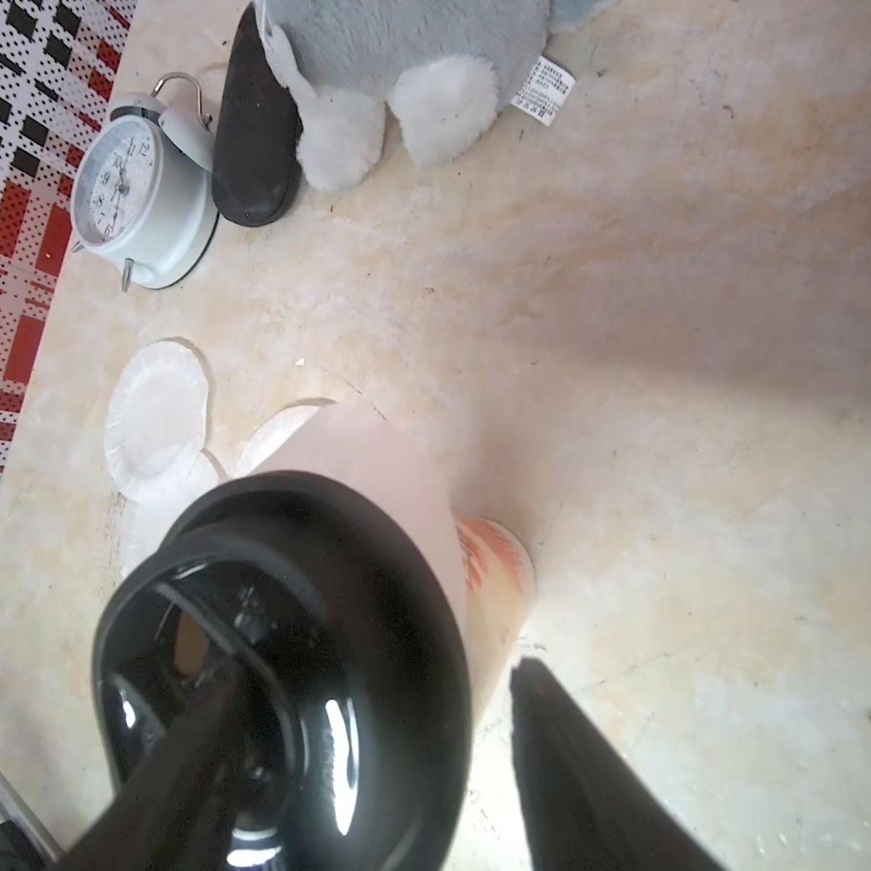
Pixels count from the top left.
What depth would a depth sensor at the camera report for the grey plush dog? approx. 9.8 inches
For alignment with the black lid near (x=305, y=585), how should the TCP move sideways and vertically in the tool frame? left 0.5 inches, then up 1.0 inches
what is distance of the black lid near (x=305, y=585) to the camera approx. 3.5 inches
What lateral correction lines the TCP up with the grey plush dog? right 1.1 inches
Along the gripper frame's vertical axis, how far is the grey plush dog from where the gripper points? up 5.3 inches
